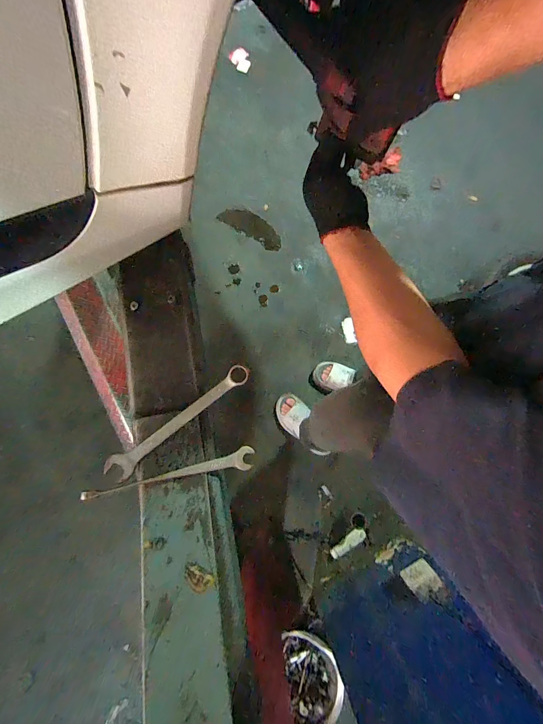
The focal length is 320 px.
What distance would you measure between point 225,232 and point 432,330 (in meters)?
1.407

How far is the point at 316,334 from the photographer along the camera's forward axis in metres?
1.517

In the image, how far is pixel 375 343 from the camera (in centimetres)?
37.0

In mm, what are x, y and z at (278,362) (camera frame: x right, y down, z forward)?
(30, -4, 1452)

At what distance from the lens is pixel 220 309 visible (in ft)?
4.908

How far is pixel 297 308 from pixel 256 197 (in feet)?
2.058

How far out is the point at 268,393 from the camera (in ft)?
4.534

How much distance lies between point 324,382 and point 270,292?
512 mm

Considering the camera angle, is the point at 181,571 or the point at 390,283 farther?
the point at 390,283

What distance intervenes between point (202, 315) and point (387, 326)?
118.9cm

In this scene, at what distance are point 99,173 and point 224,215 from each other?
1.404 metres

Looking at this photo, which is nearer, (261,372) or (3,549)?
(3,549)

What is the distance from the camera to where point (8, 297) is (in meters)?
0.328

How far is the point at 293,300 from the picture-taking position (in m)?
1.558

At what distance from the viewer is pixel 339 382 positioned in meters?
1.393

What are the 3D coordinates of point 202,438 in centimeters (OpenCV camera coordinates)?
(-8.6, 9.4, 39.6)

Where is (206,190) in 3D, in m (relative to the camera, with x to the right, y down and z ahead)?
(-0.327, -0.873, 1.543)

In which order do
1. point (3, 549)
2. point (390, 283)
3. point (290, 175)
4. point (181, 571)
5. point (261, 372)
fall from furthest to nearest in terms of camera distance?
point (290, 175), point (261, 372), point (3, 549), point (390, 283), point (181, 571)

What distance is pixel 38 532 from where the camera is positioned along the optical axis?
31.01 inches

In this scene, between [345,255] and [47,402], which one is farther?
[47,402]

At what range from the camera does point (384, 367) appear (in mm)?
360

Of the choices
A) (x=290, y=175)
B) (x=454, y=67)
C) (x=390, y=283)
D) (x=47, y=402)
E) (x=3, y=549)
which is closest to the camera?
(x=454, y=67)

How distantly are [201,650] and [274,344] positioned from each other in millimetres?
1221
